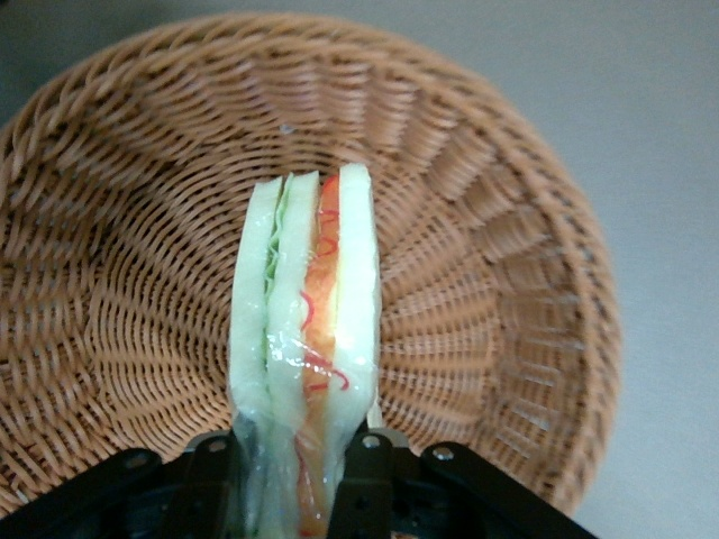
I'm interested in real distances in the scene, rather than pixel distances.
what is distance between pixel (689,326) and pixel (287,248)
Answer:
22cm
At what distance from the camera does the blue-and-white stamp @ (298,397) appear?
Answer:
No blue-and-white stamp in this image
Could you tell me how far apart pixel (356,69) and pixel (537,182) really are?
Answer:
8cm
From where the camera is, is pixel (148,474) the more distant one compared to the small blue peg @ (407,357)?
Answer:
No small blue peg visible
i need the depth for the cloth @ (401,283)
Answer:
No cloth in this image
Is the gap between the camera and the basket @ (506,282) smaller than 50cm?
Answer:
Yes
